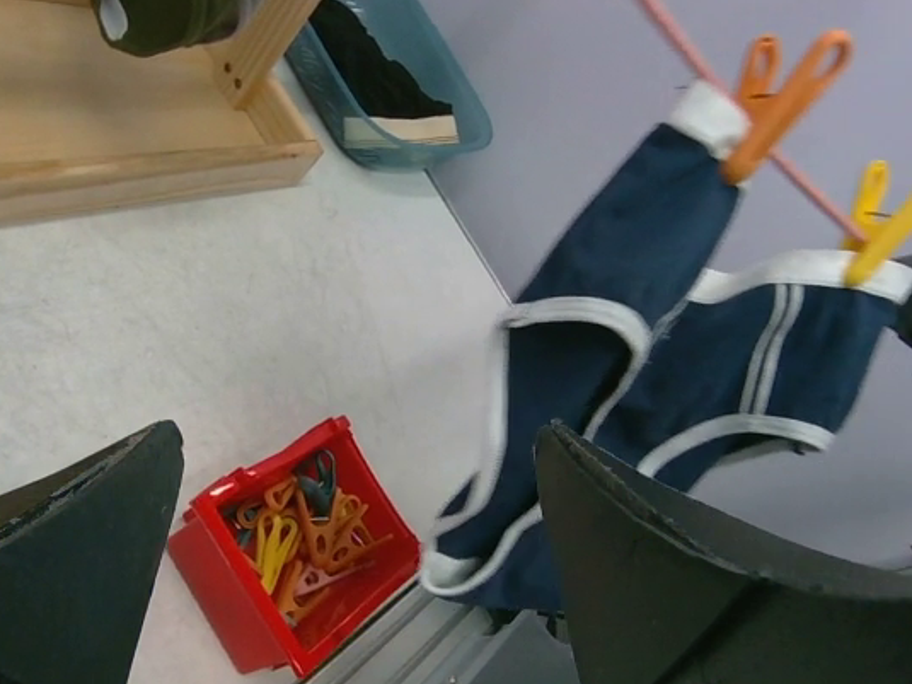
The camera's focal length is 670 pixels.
Question: Cropping away the half of the image without the yellow clip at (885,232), which half would be kept, right or left?
Answer: right

Question: Is there more horizontal room between the yellow clip and the right edge of the photo than between it and the left edge?
Answer: no

Question: If the camera turned away from the red bin at (256,637) by mistake, from which edge of the view would the red bin at (256,637) leave, right or left?
Answer: left

Question: After a quarter turn to the left, which edge would the red bin at (256,637) be closer to, the bottom or top?
Answer: bottom

